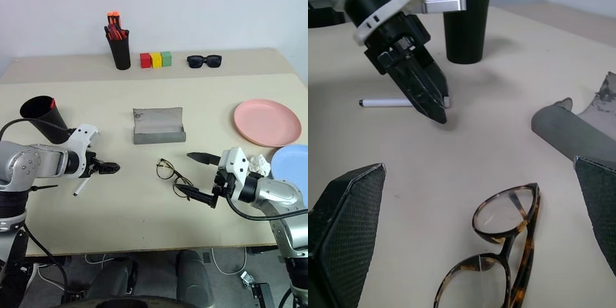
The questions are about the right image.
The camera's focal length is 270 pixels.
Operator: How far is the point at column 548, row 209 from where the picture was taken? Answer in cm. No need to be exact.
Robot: 21 cm.
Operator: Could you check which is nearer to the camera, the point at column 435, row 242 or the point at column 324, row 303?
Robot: The point at column 324, row 303.
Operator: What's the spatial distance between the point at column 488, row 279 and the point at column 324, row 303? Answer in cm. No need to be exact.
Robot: 12 cm.
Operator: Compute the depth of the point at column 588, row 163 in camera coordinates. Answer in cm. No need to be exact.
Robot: 9 cm.
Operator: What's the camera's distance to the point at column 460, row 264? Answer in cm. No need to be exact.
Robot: 17 cm.
